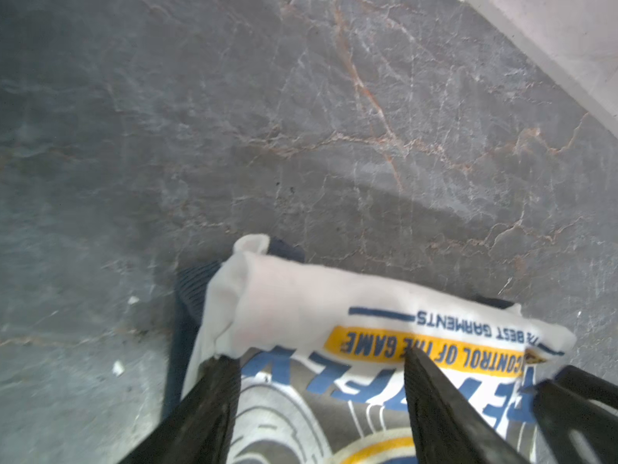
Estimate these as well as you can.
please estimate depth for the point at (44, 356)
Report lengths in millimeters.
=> 95 millimeters
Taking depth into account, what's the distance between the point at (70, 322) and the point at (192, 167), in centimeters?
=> 6.6 centimeters
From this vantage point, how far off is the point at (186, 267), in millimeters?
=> 108 millimeters
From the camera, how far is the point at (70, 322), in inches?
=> 3.8 inches
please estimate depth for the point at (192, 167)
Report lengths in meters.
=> 0.106 meters
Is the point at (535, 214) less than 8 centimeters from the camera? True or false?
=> False
